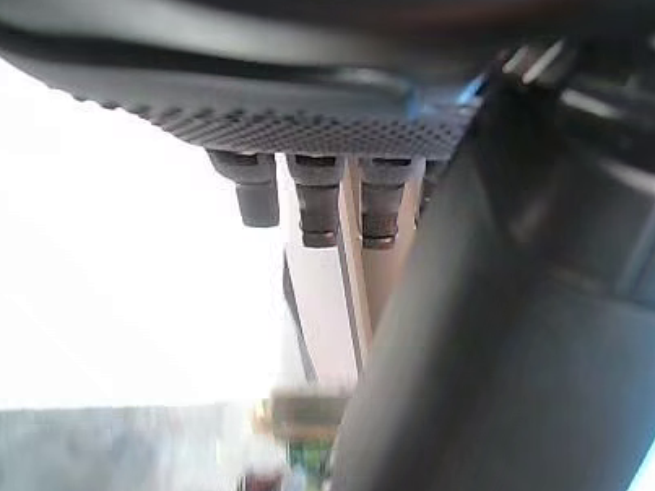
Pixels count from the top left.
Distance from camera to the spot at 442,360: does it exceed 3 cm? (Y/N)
Y

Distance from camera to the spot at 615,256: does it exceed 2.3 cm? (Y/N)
Y

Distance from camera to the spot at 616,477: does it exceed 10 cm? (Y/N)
N

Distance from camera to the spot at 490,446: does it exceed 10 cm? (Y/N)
N

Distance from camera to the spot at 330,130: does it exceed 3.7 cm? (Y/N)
Y

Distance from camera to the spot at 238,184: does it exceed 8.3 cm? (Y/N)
Y

